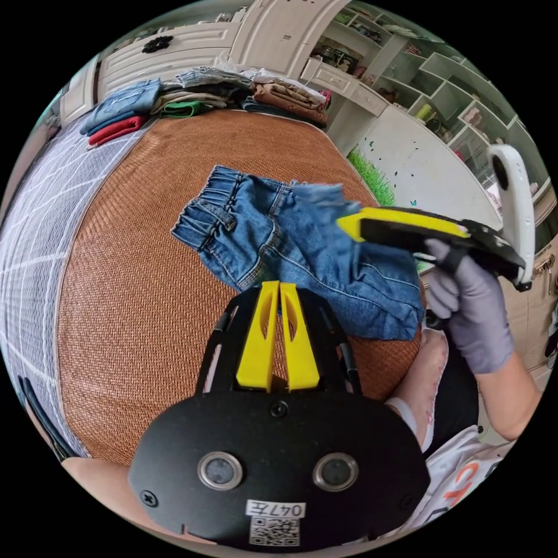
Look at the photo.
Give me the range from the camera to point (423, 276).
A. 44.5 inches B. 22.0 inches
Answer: A. 44.5 inches
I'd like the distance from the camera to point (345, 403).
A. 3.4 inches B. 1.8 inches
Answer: B. 1.8 inches
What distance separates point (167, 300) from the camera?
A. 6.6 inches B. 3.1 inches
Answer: A. 6.6 inches
